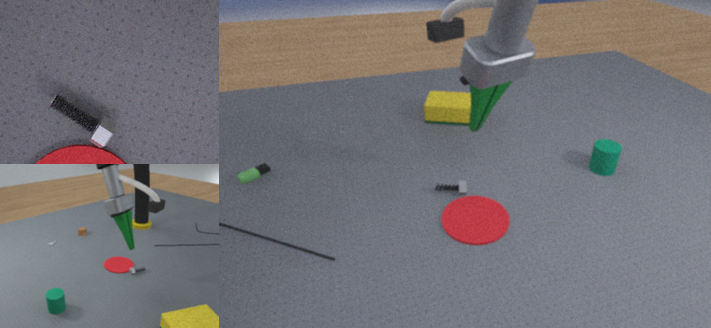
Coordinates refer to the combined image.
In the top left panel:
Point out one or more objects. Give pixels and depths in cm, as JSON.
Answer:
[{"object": "bolt", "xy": [95, 126], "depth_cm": 20.2}]

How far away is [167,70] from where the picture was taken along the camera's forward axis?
209mm

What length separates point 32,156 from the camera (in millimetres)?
221

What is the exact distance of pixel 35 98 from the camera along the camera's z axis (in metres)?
0.215

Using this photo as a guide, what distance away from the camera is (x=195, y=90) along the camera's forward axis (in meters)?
0.211

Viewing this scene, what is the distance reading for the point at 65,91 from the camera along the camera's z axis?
0.702 ft

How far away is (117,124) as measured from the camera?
21.6 cm

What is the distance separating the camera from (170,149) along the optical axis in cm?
21.7

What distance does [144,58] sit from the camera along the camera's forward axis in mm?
209
